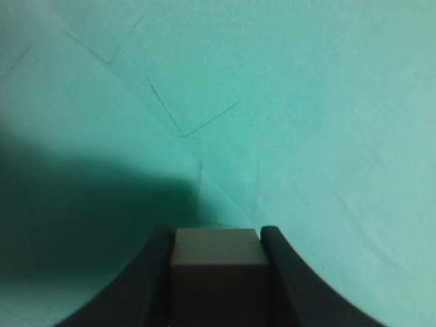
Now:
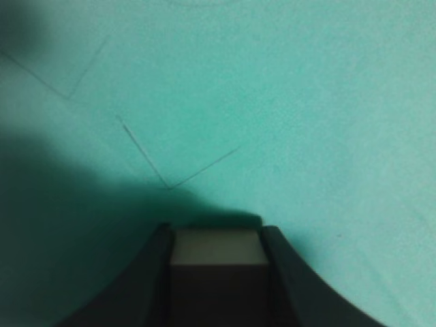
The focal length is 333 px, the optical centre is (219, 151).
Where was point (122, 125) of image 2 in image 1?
[150, 84]
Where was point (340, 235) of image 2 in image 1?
[316, 172]
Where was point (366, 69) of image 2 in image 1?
[333, 41]
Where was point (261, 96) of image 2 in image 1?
[256, 62]
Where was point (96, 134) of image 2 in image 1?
[130, 92]
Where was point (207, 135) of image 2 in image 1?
[214, 93]
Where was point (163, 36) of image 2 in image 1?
[182, 16]
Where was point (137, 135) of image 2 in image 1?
[161, 93]
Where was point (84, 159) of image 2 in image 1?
[120, 112]
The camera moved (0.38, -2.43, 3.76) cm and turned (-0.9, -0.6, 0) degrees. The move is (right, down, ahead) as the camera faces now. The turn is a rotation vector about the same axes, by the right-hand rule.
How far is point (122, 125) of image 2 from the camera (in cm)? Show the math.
In image 1: (150, 84)
Lens distortion: small
Without the rotation = (150, 84) rotated by (0.9, 0.6, 0) degrees = (153, 79)
Shift in y = 79 - 125 = -46 px
Pixels from centre = 79 - 151 = -72 px
Depth = (focal length * move down - pixels from centre * move ahead) / shift = (333 * (-2.43) - (-72) * 3.76) / (-46) = (-809.19 - (-270.72)) / (-46) = -538.47 / (-46) = 11.7 cm
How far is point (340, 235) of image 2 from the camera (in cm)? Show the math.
In image 1: (316, 172)
Lens distortion: small
Without the rotation = (316, 172) rotated by (0.9, 0.6, 0) degrees = (320, 167)
Shift in y = 167 - 235 = -68 px
Pixels from centre = 167 - 151 = 16 px
Depth = (focal length * move down - pixels from centre * move ahead) / shift = (333 * (-2.43) - 16 * 3.76) / (-68) = (-809.19 - 60.16) / (-68) = -869.35 / (-68) = 12.8 cm
